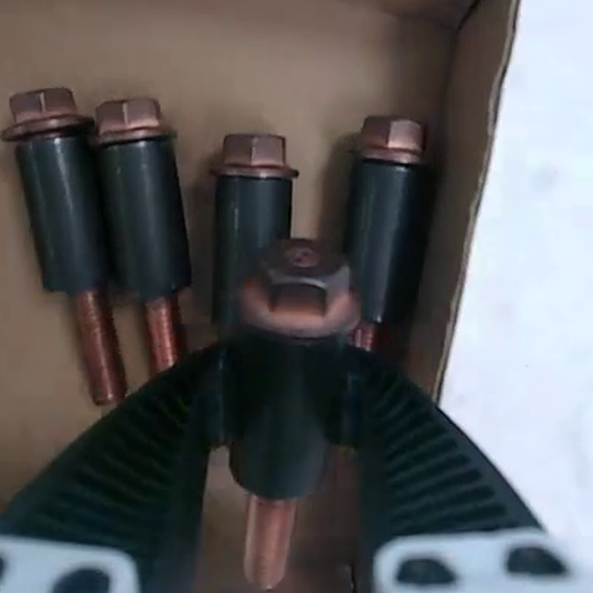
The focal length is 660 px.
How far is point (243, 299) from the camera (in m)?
0.106
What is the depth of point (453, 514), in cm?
8.5
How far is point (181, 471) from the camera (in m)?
0.093
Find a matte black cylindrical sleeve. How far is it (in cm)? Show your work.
Location: (56, 165)
Edges: (50, 138), (81, 290)
Size in the image = sqrt((81 - 50)^2 + (290 - 138)^2) = 155 px
Actual size ≈ 3.5 cm
Depth = focal length * actual size / size in the image = 660 * 3.5 / 155 = 14.9 cm
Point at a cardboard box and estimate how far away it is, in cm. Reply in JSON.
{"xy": [295, 18], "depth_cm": 16.2}
